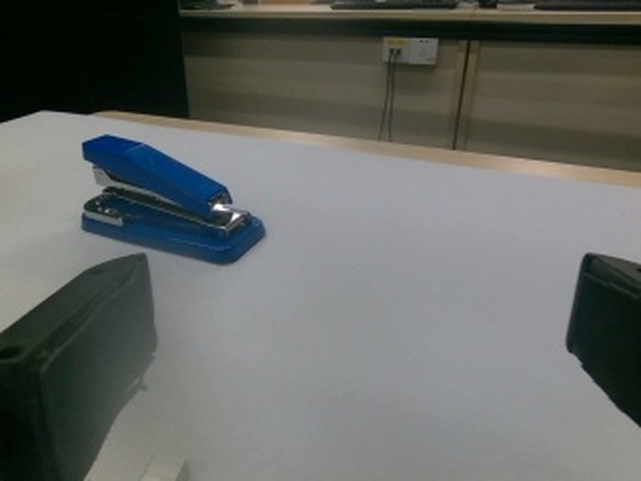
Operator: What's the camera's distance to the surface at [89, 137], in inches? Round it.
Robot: 20 in.
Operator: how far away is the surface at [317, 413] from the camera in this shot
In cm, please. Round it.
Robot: 18 cm.
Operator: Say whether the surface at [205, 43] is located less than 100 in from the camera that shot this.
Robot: Yes.
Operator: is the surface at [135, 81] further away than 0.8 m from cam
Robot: Yes.
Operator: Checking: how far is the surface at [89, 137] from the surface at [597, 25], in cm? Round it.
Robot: 134 cm.
